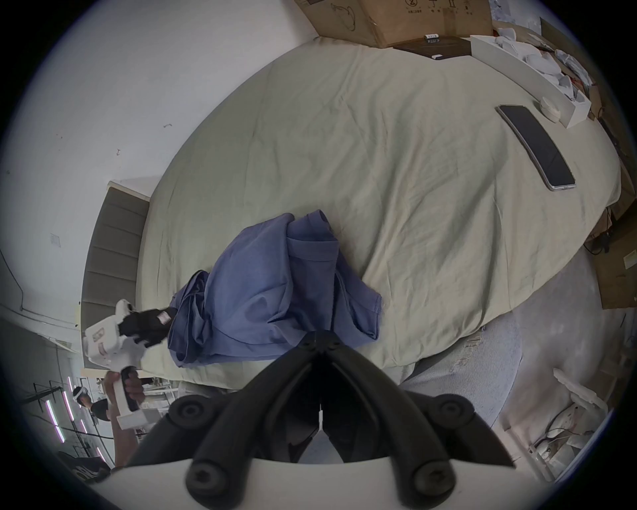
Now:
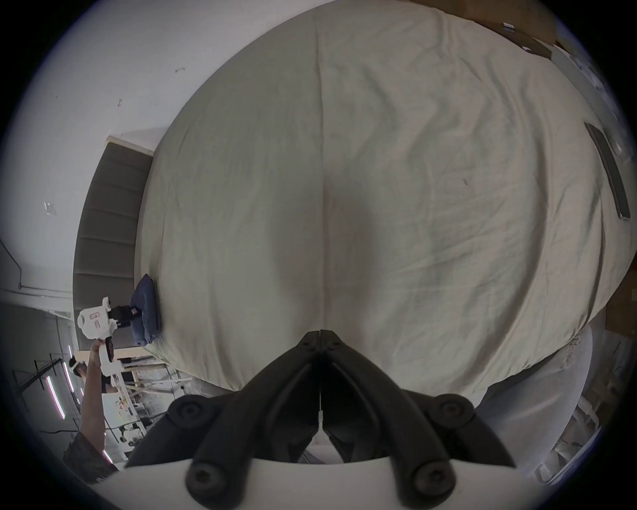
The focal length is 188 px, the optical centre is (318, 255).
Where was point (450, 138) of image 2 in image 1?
[310, 189]
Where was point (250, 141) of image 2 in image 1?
[210, 205]
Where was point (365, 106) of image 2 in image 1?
[267, 176]
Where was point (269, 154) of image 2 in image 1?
[218, 216]
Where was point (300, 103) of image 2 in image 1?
[236, 175]
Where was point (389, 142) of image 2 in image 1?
[274, 202]
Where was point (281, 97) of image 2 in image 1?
[228, 169]
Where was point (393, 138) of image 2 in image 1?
[276, 199]
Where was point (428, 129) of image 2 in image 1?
[297, 186]
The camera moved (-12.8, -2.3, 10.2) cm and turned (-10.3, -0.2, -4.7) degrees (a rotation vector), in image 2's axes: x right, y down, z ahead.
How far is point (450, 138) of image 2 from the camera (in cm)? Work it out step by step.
Match in image 1: (310, 189)
Lens distortion: too large to triangulate
Estimated depth ≈ 12.8 cm
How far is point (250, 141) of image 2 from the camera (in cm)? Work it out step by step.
Match in image 1: (210, 205)
Lens distortion: too large to triangulate
Estimated depth ≈ 24.8 cm
